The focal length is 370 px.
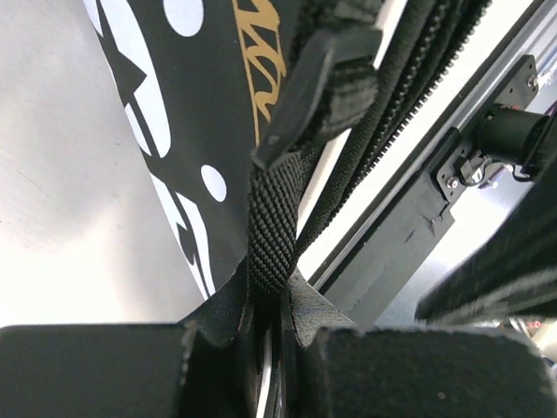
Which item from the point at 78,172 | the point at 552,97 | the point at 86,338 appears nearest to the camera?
the point at 86,338

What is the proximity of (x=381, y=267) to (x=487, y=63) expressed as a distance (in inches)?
10.86

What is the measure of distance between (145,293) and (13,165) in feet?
0.453

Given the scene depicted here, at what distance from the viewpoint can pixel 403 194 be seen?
0.444 meters

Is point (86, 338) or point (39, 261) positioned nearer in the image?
point (86, 338)

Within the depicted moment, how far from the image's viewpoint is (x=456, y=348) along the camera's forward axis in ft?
0.107

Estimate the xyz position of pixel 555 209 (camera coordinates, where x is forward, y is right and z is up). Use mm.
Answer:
(122, 93, 0)

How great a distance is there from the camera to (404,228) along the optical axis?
1.531ft

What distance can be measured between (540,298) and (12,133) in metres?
0.284

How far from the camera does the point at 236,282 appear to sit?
10.7 cm

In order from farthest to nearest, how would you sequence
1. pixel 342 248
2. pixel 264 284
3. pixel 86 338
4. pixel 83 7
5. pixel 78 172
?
pixel 342 248
pixel 78 172
pixel 83 7
pixel 264 284
pixel 86 338

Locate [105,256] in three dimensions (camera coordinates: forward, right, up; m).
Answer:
(0.275, -0.132, -0.036)

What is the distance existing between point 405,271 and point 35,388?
0.519 meters

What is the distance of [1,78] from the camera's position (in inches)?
8.03

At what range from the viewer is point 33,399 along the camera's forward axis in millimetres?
29

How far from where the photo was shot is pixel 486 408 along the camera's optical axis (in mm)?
29

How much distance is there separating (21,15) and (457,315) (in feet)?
0.863

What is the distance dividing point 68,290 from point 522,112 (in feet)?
1.664

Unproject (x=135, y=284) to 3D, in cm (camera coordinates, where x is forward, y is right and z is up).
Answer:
(29.8, -11.7, -6.2)

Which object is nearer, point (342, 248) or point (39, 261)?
point (39, 261)

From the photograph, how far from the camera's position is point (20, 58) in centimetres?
20.5

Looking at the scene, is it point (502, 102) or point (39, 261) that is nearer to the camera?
point (39, 261)

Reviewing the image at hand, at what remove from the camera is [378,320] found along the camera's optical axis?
1.710 ft
